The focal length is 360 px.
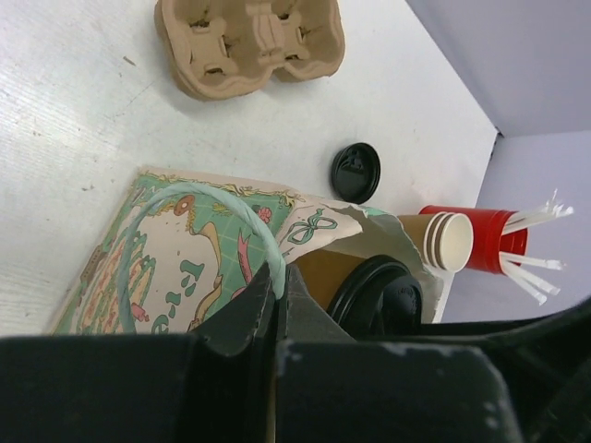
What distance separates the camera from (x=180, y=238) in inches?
8.85

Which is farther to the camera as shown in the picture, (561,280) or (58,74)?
(561,280)

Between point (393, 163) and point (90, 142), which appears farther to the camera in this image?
point (393, 163)

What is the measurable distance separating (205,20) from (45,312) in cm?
32.1

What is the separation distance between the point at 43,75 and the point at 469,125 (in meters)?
0.73

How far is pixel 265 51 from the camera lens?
369 mm

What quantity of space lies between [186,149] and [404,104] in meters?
0.40

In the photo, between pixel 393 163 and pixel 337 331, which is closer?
pixel 337 331

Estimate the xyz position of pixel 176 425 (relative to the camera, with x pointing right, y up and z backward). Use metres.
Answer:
(-0.011, -0.019, -0.034)

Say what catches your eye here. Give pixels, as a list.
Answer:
- teal handle [210,192]

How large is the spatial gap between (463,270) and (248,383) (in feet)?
2.79

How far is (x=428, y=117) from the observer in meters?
0.66

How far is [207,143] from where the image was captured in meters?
0.41

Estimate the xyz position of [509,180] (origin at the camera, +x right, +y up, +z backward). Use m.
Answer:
(0.494, 0.104, -0.824)

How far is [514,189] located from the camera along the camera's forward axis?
80.7cm

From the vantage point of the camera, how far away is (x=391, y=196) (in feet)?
2.02

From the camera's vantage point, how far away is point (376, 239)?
217 millimetres

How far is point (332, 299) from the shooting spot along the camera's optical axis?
192 millimetres
